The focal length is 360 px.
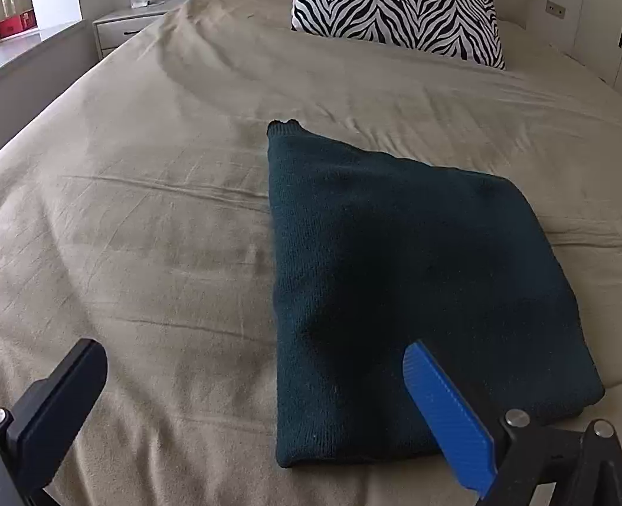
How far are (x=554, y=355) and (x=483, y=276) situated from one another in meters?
0.08

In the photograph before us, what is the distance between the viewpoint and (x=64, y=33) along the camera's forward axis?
1186 mm

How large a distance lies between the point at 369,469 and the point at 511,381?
0.10 m

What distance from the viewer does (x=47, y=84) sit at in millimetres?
1159

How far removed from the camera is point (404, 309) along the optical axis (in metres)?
0.22

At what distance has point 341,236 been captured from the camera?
0.23m

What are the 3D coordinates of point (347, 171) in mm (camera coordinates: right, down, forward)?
(30, -64, 285)

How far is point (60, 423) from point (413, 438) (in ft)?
0.54

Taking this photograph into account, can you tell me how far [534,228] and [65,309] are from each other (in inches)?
15.09

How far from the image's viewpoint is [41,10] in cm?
124.5

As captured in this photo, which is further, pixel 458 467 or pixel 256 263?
pixel 256 263

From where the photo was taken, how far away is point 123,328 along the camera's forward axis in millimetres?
219

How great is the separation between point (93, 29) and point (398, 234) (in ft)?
6.70

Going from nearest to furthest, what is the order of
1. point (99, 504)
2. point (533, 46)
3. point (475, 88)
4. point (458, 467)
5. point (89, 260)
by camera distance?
point (458, 467), point (99, 504), point (89, 260), point (475, 88), point (533, 46)

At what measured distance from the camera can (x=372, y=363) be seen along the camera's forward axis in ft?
0.65

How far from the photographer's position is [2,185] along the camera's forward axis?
0.992ft

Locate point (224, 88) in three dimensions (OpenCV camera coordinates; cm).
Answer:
(-12.1, -24.1, 48.3)

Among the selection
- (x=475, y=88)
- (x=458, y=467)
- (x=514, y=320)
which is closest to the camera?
(x=458, y=467)

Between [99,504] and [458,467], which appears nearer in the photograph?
[458,467]

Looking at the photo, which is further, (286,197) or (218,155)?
(218,155)

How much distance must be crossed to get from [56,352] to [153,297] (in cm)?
8.1

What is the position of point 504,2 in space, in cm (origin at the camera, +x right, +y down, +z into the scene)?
(119.1, -138.2, 150.0)

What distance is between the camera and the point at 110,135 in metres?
0.37
